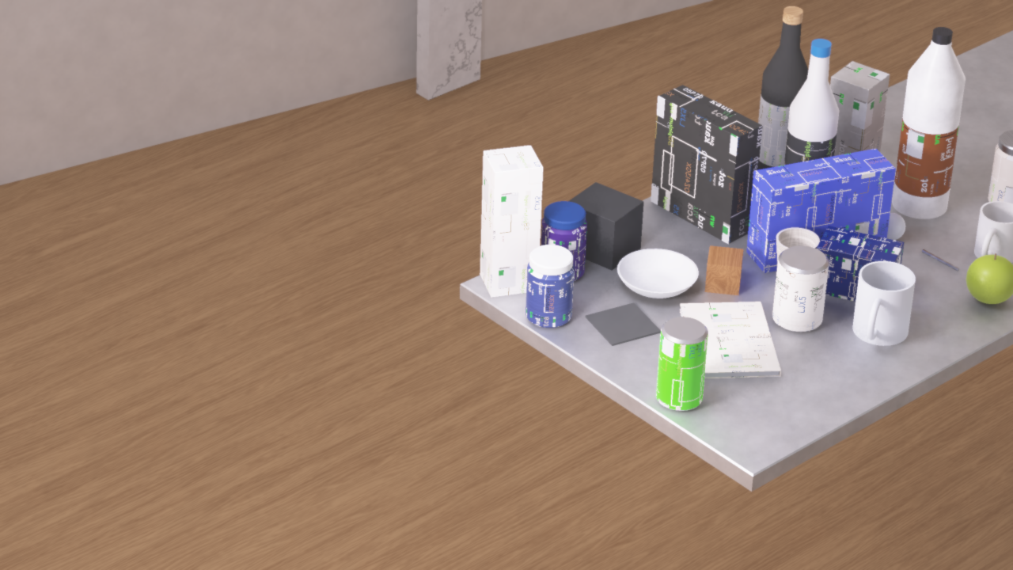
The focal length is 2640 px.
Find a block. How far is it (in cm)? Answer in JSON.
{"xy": [724, 270], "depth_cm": 394.9}
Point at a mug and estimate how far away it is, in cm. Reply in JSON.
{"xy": [883, 303], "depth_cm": 382.9}
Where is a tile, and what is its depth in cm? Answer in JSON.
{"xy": [623, 324], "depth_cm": 389.1}
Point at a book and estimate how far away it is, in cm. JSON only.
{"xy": [735, 340], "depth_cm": 385.2}
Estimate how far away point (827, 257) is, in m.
3.867
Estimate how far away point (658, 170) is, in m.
4.146
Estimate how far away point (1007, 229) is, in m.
4.026
